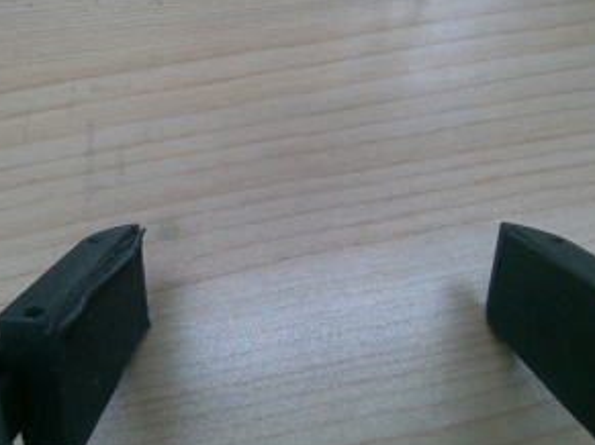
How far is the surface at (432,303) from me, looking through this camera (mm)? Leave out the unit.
111
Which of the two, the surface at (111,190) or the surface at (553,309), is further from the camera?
surface at (111,190)
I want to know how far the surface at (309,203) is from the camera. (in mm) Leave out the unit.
121
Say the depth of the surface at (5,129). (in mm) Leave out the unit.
128
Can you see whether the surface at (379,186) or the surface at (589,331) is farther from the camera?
surface at (379,186)
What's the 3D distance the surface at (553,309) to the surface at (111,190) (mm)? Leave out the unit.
107
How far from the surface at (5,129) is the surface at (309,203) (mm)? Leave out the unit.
95
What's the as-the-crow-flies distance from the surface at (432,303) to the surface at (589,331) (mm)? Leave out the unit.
43
